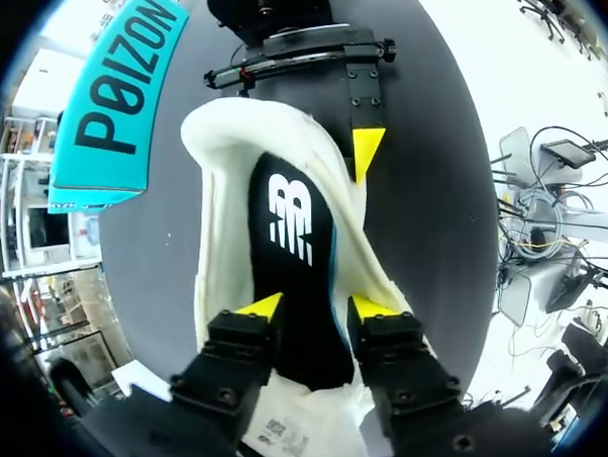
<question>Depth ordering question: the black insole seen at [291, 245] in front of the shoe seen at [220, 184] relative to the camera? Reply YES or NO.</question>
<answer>NO</answer>
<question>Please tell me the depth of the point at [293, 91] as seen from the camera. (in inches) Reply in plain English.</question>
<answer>The distance between the lens and the point at [293, 91] is 6.7 inches.</answer>
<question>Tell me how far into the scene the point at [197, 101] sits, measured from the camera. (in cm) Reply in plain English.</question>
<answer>From where the picture was taken, the point at [197, 101] is about 20.7 centimetres away.</answer>
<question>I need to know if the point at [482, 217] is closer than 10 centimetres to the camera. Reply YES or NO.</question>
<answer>NO</answer>
